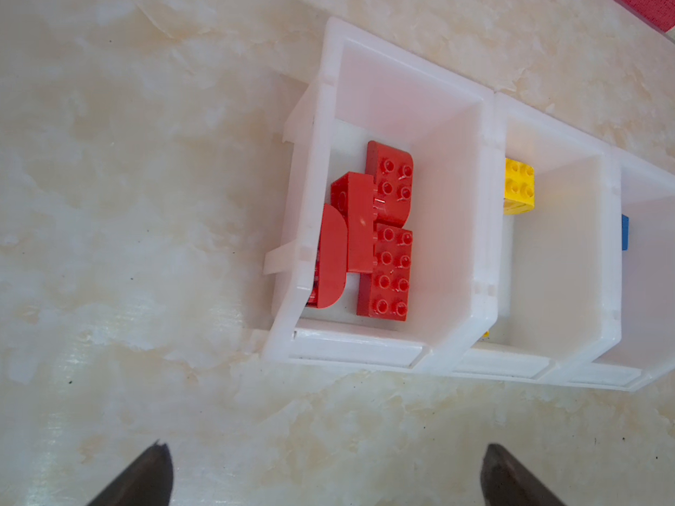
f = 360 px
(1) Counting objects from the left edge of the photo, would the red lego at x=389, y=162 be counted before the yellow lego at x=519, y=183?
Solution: yes
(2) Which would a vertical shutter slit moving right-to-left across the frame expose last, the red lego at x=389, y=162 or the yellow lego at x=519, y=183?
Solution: the red lego
